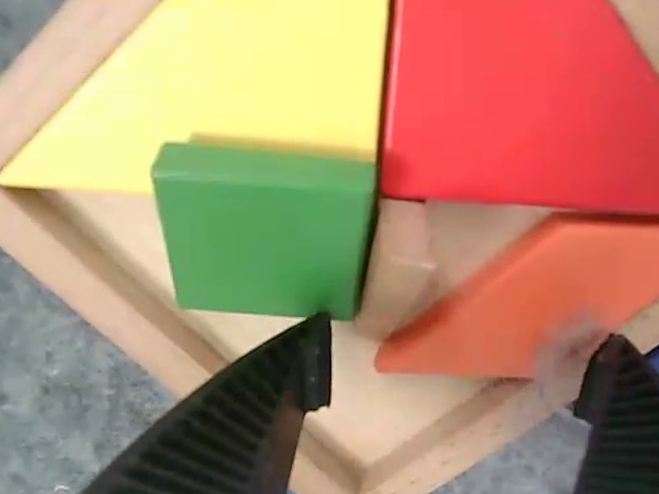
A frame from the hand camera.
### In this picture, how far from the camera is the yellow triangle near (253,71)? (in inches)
4.0 in.

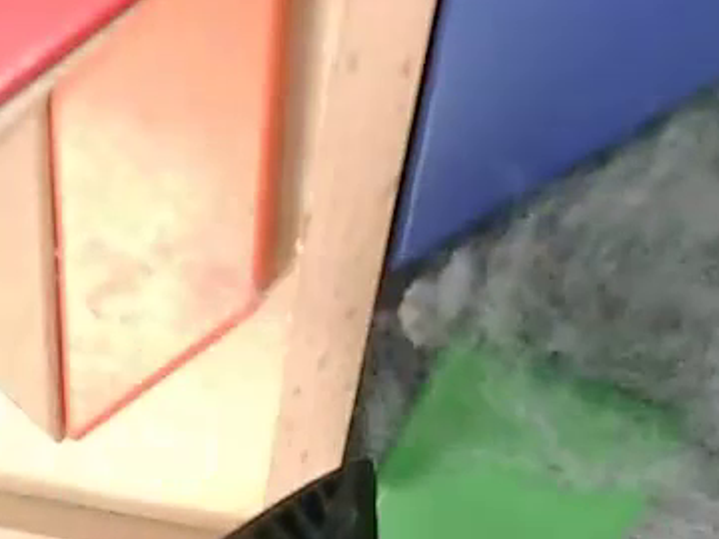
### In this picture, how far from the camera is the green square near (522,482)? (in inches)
4.9 in.

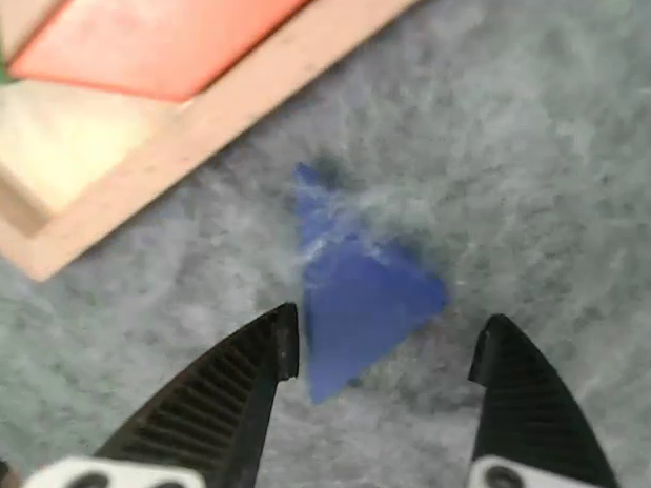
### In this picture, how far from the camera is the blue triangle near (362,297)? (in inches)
4.6 in.

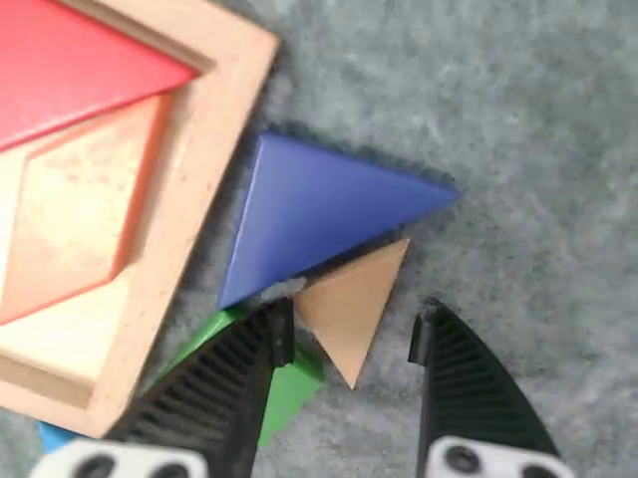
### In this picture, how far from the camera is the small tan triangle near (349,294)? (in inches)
4.5 in.

